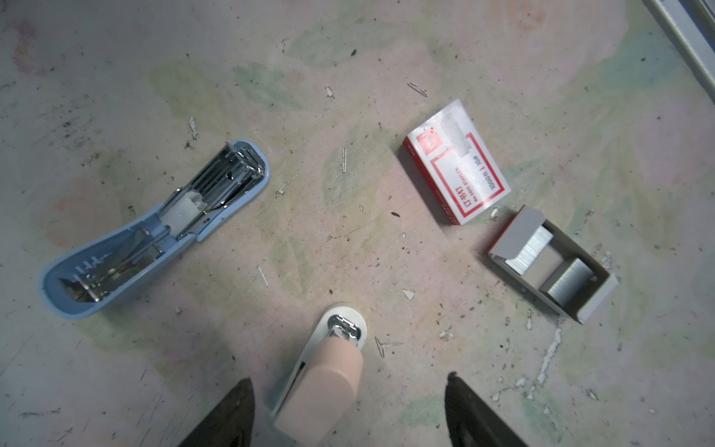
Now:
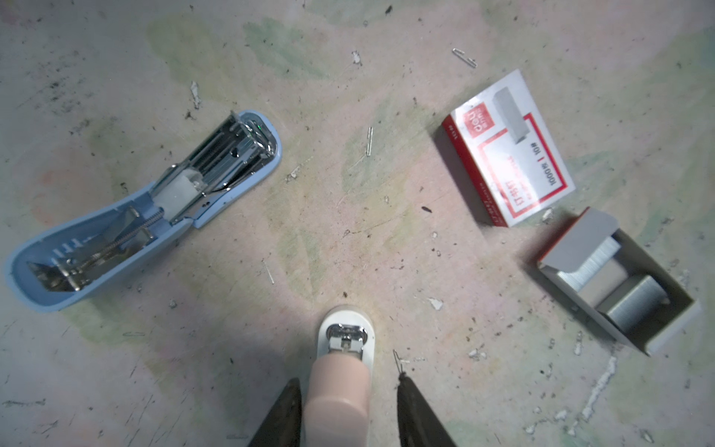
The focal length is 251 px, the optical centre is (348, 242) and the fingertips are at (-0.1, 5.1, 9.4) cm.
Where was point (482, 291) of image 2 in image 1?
[446, 280]
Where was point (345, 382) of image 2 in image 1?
[341, 358]
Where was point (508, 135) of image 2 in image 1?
[454, 151]
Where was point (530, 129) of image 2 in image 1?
[471, 145]
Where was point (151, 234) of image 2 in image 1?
[160, 248]
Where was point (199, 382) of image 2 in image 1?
[204, 380]
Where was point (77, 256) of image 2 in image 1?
[95, 271]
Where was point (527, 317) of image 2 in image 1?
[485, 300]
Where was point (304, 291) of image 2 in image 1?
[295, 291]
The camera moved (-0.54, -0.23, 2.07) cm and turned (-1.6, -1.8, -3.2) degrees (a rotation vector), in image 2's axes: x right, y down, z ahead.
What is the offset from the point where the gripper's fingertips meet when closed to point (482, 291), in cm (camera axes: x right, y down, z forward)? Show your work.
In image 1: (446, 280)
Lens distortion: small
Without the rotation = (446, 280) rotated by (1.6, 1.8, 3.2) degrees = (453, 279)
Parallax in x = 453 - 482 = -29 px
Pixels from centre = 453 - 348 = 105 px
Depth = (focal length * move right - pixels from centre * move ahead) / parallax = (251 * (-0.54) - 105 * 2.07) / (-29) = (-135.54 - 217.35) / (-29) = -352.89 / (-29) = 12.2 cm
Right of the camera ~ 6.6 cm
Down from the camera ~ 2.2 cm
Offset = (right, down, depth) - fingertips = (6.6, 2.2, 12.2) - (-0.1, 5.1, 9.4) = (6.7, -2.9, 2.8) cm
Would the fingertips close on that exact spot? no
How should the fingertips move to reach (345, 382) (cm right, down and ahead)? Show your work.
In image 1: (341, 358)
Lens distortion: small
Without the rotation = (341, 358) rotated by (1.6, 1.8, 3.2) degrees = (343, 349)
Parallax in y = 349 - 382 = -33 px
Pixels from centre = 349 - 242 = 107 px
Depth = (focal length * move down - pixels from centre * move ahead) / parallax = (251 * (-0.23) - 107 * 2.07) / (-33) = (-57.73 - 221.49) / (-33) = -279.22 / (-33) = 8.5 cm
Right of the camera ~ -0.1 cm
Down from the camera ~ 4.4 cm
Offset = (right, down, depth) - fingertips = (-0.1, 4.4, 8.5) - (-0.1, 5.1, 9.4) = (0.0, -0.7, -0.9) cm
Would the fingertips close on that exact spot? maybe
